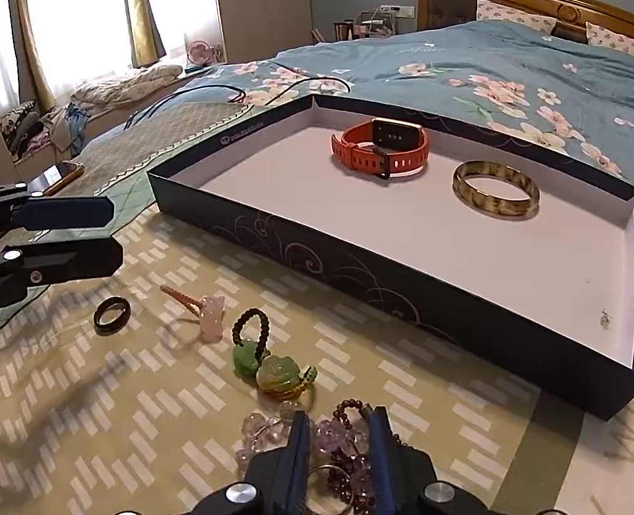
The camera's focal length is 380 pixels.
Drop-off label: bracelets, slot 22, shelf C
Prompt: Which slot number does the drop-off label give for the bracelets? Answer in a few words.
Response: Slot 22

Prompt: what is distance of the phone at (x=57, y=174) to the camera
Response: 35.4 cm

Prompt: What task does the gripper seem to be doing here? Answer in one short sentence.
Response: It seems to be picking up jewellery and accessories from the bed, probably to put them in the box.

Prompt: Estimate how far from the lens the spot at (x=79, y=182) is.
Response: 33.4 cm

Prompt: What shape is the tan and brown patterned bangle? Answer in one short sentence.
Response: It is a round ring shape.

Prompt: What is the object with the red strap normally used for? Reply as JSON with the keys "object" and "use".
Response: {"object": "watch with a red strap", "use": "worn on the wrist to tell the time"}

